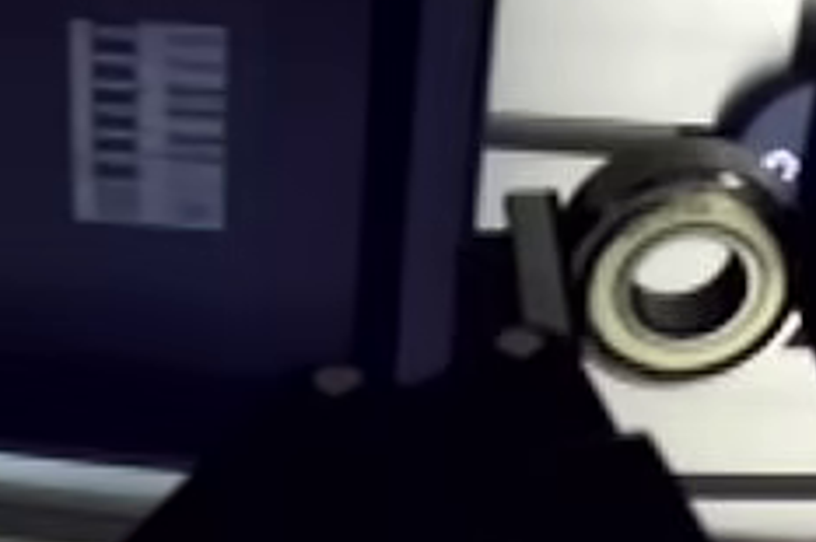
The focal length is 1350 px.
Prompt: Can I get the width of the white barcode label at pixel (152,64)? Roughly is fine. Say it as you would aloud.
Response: four centimetres

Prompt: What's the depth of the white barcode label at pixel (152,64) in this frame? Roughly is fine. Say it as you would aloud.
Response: thirty centimetres

